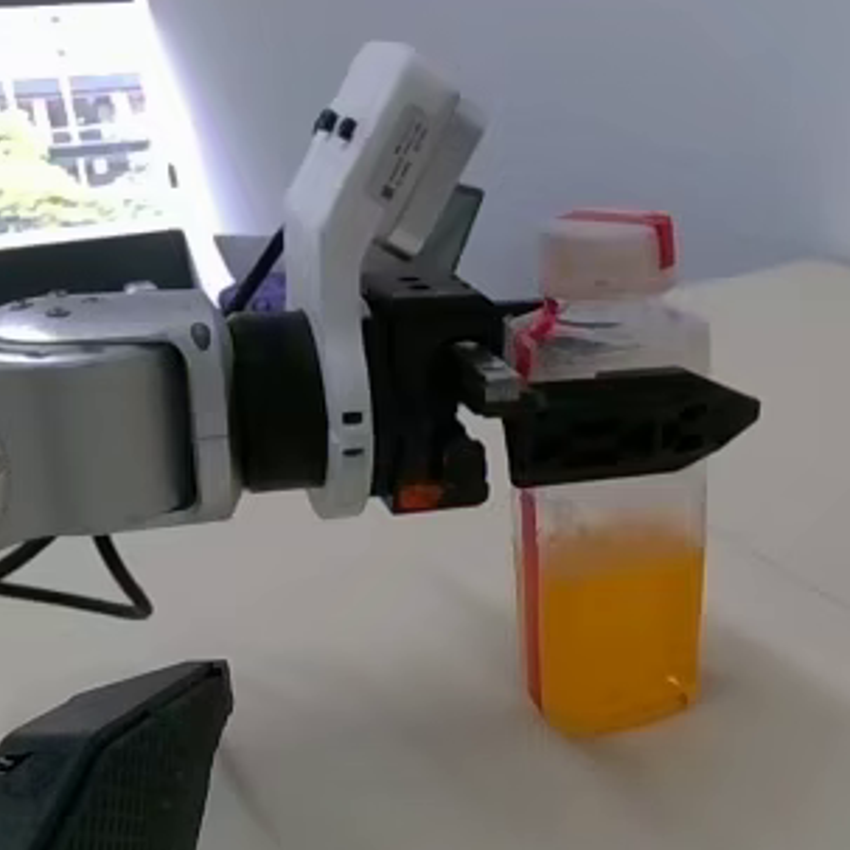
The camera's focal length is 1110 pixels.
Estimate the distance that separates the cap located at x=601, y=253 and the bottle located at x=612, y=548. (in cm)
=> Roughly 8.5 cm.
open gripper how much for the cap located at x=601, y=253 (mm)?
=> About 22 mm.
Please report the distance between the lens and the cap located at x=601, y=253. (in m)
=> Looks like 0.282 m.
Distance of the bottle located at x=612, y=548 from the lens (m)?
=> About 0.324 m from the camera.
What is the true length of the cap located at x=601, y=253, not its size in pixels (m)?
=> I'd guess 0.034 m.
